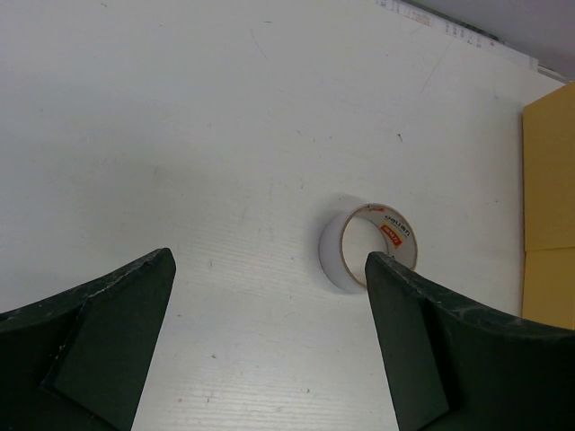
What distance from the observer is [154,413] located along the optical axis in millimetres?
287

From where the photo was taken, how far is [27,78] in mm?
307

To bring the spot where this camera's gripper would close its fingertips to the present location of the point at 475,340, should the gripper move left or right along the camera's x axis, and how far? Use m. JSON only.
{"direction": "right", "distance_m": 0.042}

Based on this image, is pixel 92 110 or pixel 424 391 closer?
pixel 424 391

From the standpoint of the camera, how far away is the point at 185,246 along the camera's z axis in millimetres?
319

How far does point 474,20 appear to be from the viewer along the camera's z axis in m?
0.490

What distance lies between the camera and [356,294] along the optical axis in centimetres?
35.8

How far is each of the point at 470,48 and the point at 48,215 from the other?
535 millimetres

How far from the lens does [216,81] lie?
0.357 meters

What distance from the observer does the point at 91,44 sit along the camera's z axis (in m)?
0.328

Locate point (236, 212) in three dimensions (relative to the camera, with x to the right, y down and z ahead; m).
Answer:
(-0.042, -0.006, 0.338)

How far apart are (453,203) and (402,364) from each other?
0.357 metres

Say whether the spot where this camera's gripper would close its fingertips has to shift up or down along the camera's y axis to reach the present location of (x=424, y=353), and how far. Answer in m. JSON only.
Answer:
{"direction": "down", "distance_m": 0.018}

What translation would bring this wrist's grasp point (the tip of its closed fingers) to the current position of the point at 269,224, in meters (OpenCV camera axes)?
(-0.005, -0.011, 0.196)

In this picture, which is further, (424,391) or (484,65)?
(484,65)

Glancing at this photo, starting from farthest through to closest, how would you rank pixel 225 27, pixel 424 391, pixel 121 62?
pixel 225 27 → pixel 121 62 → pixel 424 391

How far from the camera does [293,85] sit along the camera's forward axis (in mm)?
381

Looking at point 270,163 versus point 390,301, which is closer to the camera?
point 390,301

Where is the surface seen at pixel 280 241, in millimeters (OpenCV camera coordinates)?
(0, 22, 345)

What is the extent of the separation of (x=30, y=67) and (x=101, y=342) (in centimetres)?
32.4

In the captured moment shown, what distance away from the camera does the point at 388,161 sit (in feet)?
1.309

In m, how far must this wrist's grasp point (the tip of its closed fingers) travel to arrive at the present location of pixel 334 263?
0.186

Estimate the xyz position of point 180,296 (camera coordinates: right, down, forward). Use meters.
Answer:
(-0.088, 0.069, 0.309)

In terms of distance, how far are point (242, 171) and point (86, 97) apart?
156mm

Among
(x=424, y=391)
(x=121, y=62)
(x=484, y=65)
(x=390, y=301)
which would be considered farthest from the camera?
(x=484, y=65)

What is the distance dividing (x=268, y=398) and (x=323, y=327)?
0.082 metres

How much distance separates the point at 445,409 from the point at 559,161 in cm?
44.9
